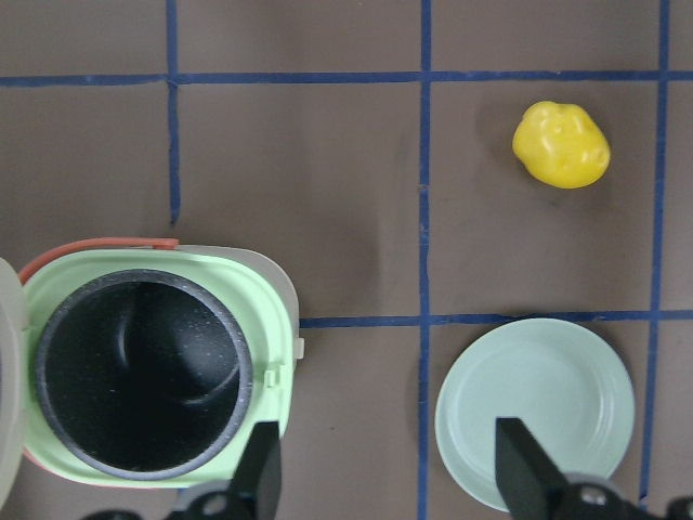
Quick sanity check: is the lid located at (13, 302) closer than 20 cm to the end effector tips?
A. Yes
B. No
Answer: B
